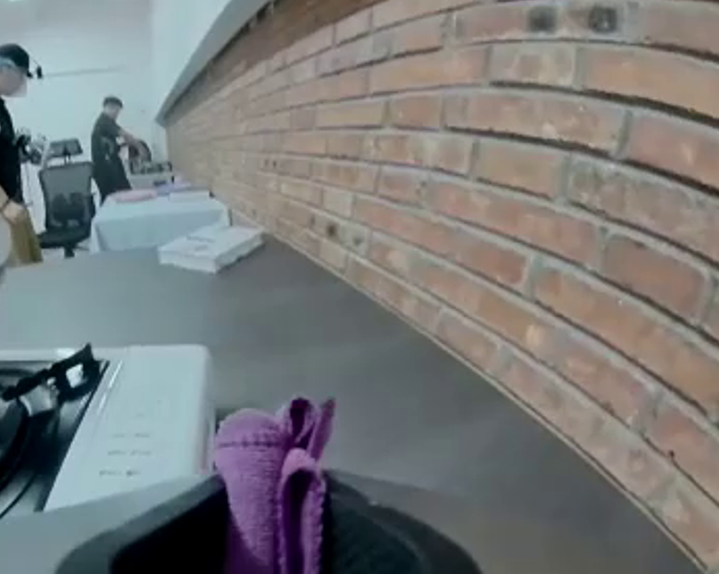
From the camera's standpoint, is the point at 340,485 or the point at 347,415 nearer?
the point at 340,485

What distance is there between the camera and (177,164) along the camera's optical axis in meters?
2.79

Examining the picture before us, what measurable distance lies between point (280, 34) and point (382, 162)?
589mm

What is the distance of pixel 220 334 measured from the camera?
42.7 cm

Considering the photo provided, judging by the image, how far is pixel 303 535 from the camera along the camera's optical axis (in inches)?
3.03

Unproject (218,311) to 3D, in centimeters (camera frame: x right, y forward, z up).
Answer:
(-23.5, 48.6, -4.0)

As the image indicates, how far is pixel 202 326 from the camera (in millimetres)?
438

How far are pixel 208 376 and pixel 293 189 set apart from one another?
692mm

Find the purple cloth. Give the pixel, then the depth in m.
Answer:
[268, 488], 0.079 m

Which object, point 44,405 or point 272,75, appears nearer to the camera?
point 44,405

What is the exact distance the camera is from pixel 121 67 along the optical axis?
272.5 centimetres

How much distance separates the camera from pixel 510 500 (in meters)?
0.26

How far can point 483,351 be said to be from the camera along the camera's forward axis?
0.44 meters

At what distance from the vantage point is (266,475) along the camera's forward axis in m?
0.08

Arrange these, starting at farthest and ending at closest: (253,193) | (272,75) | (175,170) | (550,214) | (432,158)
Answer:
(175,170) → (253,193) → (272,75) → (432,158) → (550,214)

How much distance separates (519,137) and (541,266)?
0.15 metres

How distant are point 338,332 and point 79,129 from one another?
429.7 cm

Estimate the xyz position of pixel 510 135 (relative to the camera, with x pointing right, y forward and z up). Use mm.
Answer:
(192, 373, 184)
